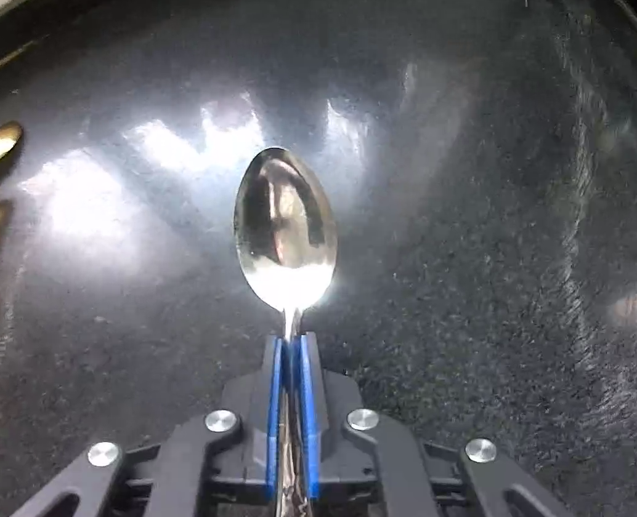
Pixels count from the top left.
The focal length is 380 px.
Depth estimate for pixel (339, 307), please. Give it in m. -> 0.138 meters.
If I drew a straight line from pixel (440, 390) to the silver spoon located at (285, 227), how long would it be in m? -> 0.082 meters.
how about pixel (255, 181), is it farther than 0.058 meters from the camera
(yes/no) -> Yes.
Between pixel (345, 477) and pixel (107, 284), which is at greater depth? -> Pixel (107, 284).
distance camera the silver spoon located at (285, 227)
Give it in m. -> 0.127 meters.
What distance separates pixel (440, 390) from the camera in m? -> 0.130 meters.
